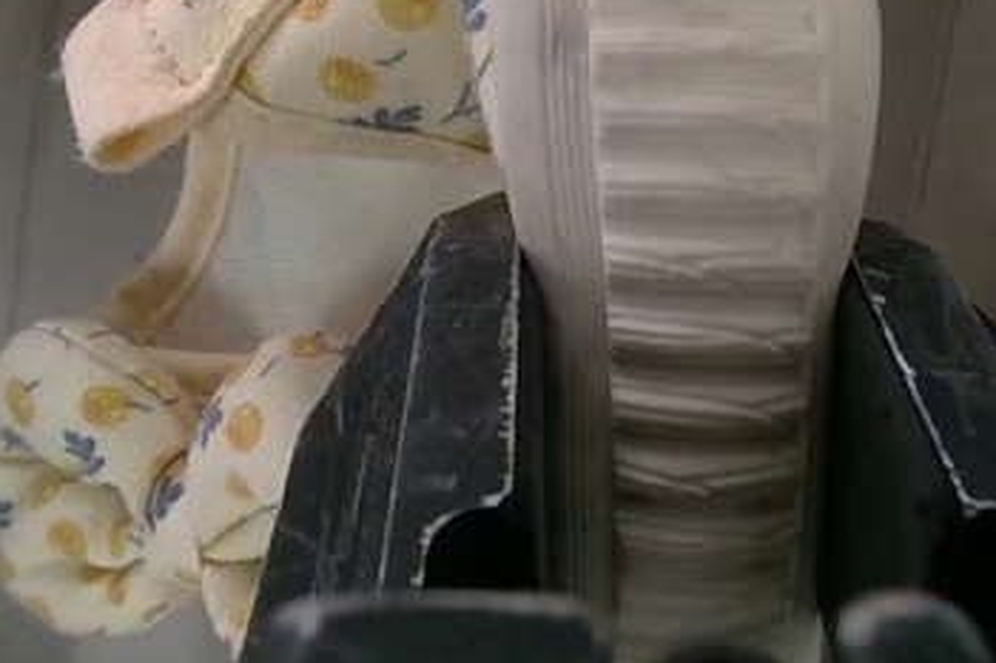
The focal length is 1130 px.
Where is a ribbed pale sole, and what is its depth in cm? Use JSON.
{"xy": [687, 21], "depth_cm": 7.4}
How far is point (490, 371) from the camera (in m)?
0.065
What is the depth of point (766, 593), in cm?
8.2
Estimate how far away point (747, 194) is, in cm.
7.3
